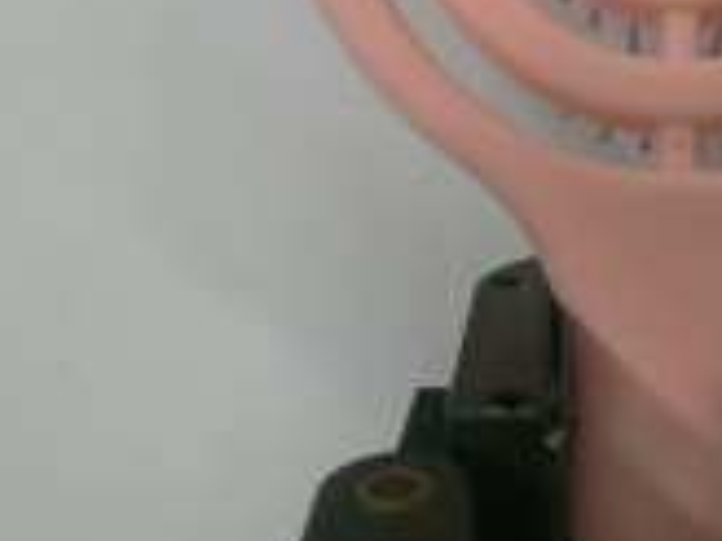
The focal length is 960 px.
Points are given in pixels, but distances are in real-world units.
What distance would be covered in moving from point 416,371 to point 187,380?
3.6 centimetres

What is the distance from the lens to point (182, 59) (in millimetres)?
174

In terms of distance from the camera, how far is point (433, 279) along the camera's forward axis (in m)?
0.153

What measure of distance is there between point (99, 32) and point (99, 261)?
42 millimetres

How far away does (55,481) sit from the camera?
15.9 centimetres

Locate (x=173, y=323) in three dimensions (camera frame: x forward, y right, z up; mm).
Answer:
(161, -28, -9)

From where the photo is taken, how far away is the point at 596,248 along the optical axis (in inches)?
2.94

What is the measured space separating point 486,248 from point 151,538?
67 mm

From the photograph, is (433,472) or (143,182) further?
(143,182)

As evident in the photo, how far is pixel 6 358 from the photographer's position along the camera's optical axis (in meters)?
0.167

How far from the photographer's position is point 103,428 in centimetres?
16.0

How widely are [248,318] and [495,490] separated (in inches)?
3.56

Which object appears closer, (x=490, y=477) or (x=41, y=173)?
(x=490, y=477)

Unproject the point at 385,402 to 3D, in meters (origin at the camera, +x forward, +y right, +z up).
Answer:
(0.149, 0.004, -0.020)

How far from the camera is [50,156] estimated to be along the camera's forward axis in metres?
0.175

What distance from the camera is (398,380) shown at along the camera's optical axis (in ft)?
0.491

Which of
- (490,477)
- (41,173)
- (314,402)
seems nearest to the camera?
(490,477)

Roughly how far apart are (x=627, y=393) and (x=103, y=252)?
109 mm

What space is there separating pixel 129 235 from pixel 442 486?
107 mm

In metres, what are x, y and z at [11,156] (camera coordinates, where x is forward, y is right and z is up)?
(0.177, -0.057, 0.019)

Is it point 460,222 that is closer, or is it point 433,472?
point 433,472

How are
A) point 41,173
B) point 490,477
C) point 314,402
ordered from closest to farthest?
point 490,477
point 314,402
point 41,173

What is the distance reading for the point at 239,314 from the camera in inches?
6.26
